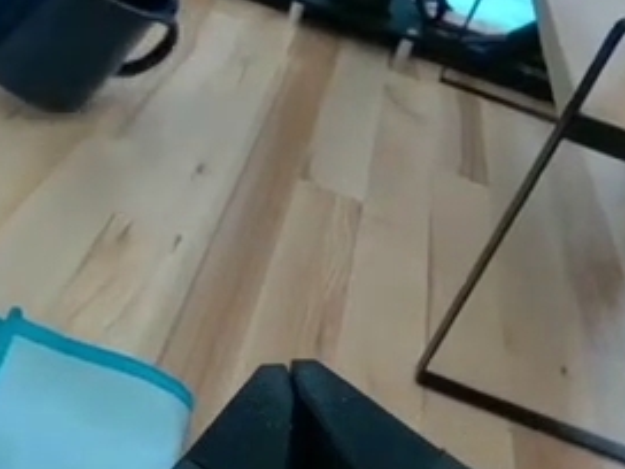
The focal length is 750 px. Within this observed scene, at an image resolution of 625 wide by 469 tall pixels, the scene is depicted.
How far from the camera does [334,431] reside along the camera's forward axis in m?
0.081

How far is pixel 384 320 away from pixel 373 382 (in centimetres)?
4.8

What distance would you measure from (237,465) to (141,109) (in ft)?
1.466

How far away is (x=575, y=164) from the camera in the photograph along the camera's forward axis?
647 mm

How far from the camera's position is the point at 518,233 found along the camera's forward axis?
0.520 metres

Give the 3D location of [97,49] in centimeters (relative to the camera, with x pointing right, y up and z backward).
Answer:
(-12.5, 10.6, -42.1)

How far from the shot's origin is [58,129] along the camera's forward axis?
43.8 cm

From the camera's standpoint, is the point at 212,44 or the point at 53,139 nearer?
the point at 53,139

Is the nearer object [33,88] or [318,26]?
[33,88]

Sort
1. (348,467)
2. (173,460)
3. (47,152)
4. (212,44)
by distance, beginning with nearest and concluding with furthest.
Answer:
(348,467) < (173,460) < (47,152) < (212,44)

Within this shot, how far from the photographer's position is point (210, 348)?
0.336 meters

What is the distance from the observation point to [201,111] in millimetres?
515

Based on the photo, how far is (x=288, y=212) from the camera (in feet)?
1.466

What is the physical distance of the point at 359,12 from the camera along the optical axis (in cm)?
71.6

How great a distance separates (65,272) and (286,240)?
131 millimetres

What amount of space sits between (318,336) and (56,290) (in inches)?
5.03

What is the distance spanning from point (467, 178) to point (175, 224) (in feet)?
0.809

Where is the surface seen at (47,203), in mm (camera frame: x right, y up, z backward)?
(-141, 16, -380)

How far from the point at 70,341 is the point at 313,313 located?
141mm

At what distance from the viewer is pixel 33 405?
0.256 m

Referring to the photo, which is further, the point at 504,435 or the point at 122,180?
the point at 122,180

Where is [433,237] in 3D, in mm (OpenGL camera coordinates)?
(73, -3, -479)

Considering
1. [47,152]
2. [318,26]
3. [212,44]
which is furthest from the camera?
[318,26]
